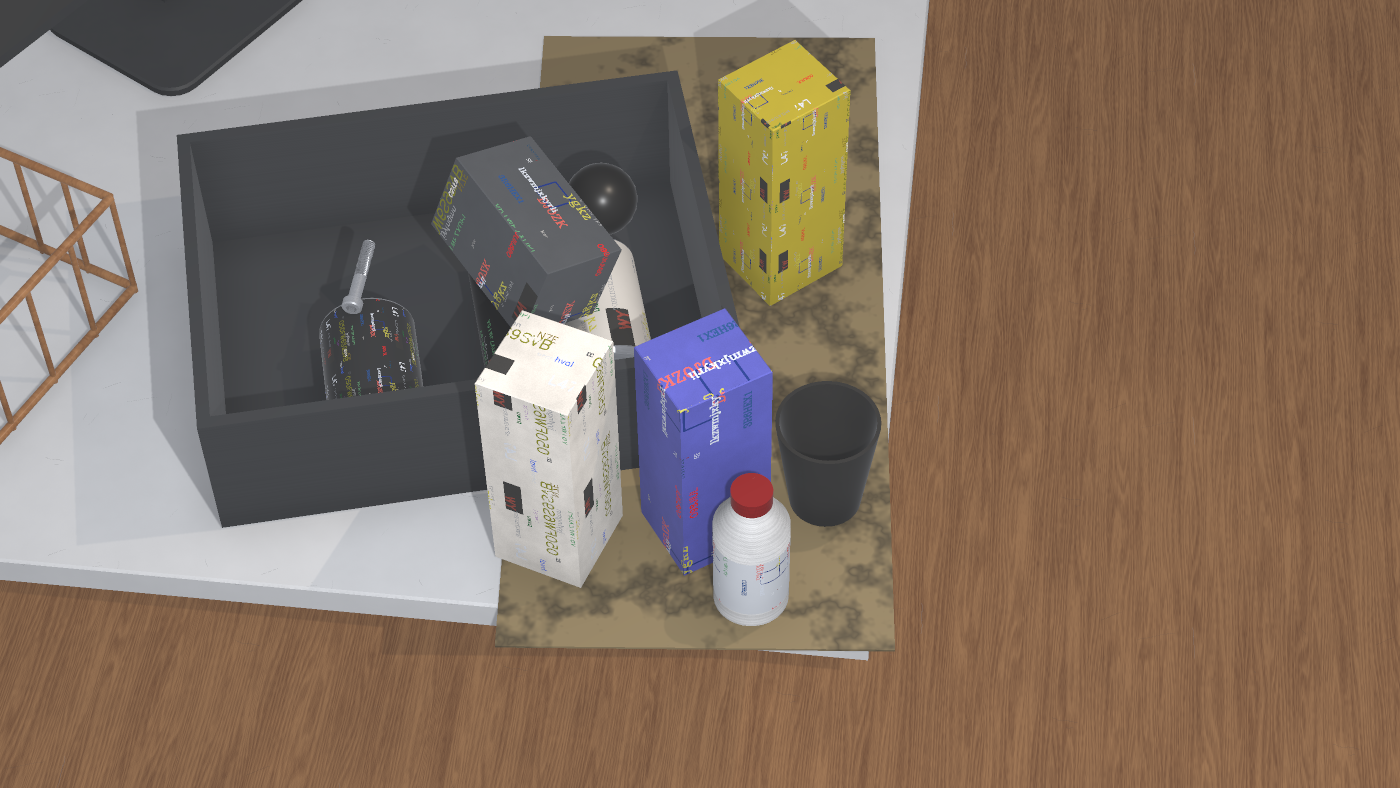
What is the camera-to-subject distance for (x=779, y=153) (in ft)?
6.545

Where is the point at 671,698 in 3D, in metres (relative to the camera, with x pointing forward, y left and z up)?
(2.837, 0.031, -0.326)

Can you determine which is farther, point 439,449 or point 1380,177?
point 1380,177

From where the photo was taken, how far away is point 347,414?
1.916 meters

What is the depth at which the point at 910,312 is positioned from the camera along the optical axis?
10.425 feet

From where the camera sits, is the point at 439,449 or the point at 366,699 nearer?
the point at 439,449

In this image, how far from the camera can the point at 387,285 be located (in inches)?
84.26

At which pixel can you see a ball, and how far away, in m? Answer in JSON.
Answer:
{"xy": [606, 194], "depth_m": 2.040}

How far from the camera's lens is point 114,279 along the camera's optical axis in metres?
2.144

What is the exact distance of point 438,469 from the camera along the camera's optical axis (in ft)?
6.507

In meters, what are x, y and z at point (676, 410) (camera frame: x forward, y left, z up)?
(1.815, 0.016, -0.011)

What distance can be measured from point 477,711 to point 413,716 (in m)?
0.068

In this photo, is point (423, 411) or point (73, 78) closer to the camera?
point (423, 411)

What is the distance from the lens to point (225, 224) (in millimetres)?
2158

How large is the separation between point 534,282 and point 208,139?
12.59 inches

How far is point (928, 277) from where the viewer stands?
321.2cm

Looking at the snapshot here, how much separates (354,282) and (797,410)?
1.168 ft

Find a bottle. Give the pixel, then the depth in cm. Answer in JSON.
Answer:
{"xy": [751, 553], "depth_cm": 186.2}

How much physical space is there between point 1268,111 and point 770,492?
5.688 feet
